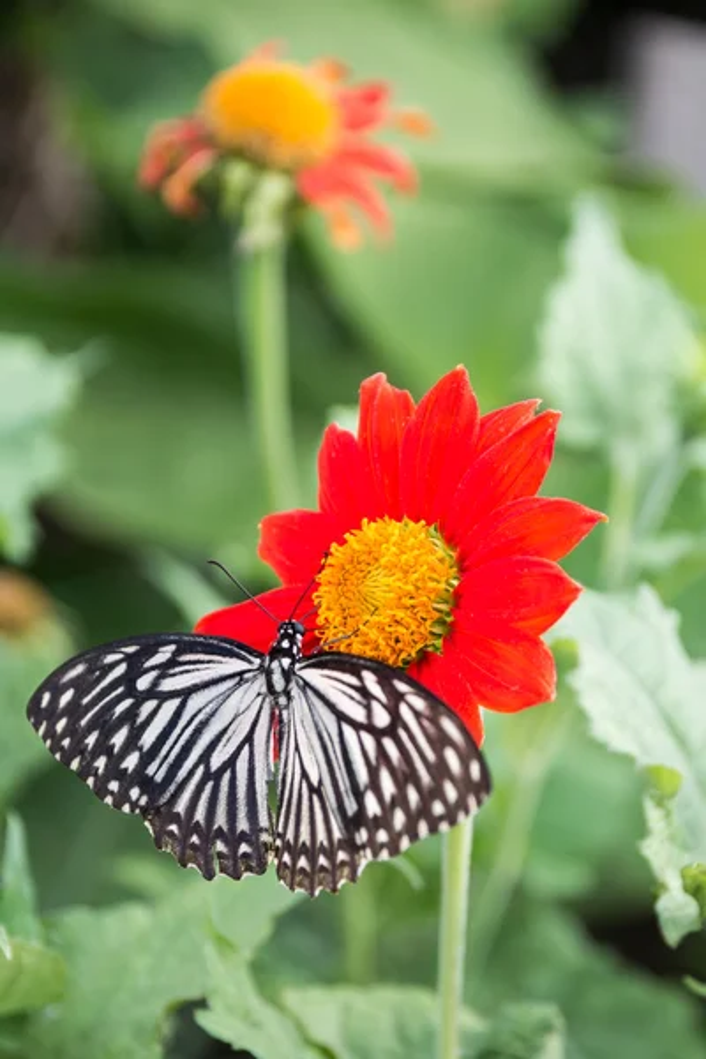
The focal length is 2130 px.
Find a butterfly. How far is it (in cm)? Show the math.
Location: (230, 740)
Edge pixels: (29, 708), (488, 793)
Apparent size = √((488 - 29)² + (793 - 708)²) = 467 px
Actual size ≈ 8.0 cm
Distance from the camera = focal length × actual size / apparent size = 2130 × 8.0 / 467 = 36.5 cm
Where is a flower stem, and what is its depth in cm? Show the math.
Location: (269, 366)
Edge pixels: (258, 246), (279, 507)
Apparent size = √((279 - 258)² + (507 - 246)²) = 262 px
Actual size ≈ 6.8 cm
Distance from the camera = focal length × actual size / apparent size = 2130 × 6.8 / 262 = 55.3 cm
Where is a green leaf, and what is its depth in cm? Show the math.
Location: (613, 345)
Edge pixels: (588, 200), (643, 461)
Apparent size = √((643 - 588)² + (461 - 200)²) = 267 px
Actual size ≈ 6.3 cm
Distance from the camera = focal length × actual size / apparent size = 2130 × 6.3 / 267 = 50.3 cm
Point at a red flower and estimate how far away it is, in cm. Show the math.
Location: (431, 548)
Edge pixels: (329, 428), (555, 689)
Apparent size = √((555 - 329)² + (689 - 428)²) = 345 px
Actual size ≈ 6.0 cm
Distance from the camera = focal length × actual size / apparent size = 2130 × 6.0 / 345 = 37.0 cm
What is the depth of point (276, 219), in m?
0.538
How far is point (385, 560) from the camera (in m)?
0.369
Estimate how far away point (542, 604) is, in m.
0.346
